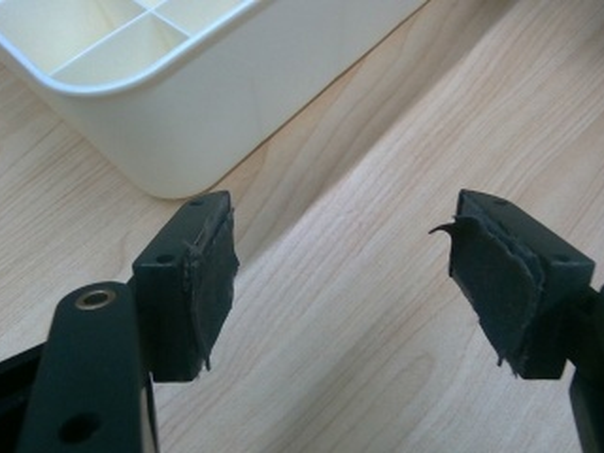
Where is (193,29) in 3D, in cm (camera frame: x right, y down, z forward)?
(-6.6, -12.0, 25.1)

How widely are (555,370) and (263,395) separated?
0.111 metres

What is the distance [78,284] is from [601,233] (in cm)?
22.6

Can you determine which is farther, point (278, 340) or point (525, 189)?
point (525, 189)

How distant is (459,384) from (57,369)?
0.139 meters

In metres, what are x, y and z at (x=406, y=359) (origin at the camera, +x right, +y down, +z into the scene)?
(0.040, 0.050, 0.154)

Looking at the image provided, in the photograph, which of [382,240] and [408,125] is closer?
[382,240]

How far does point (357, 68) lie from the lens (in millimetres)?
226

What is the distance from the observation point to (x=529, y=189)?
0.601ft

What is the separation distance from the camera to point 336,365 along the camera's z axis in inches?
6.09

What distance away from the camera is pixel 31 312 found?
175mm

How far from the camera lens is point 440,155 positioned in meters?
0.195

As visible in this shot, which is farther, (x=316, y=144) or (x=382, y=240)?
(x=316, y=144)

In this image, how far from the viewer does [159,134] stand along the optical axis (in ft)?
0.506

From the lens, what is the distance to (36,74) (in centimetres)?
13.5

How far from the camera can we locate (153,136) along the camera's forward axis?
0.155m

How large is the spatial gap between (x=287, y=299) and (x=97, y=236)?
0.093 metres

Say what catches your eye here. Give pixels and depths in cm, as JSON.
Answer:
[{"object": "tray", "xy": [170, 104], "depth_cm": 14.6}]
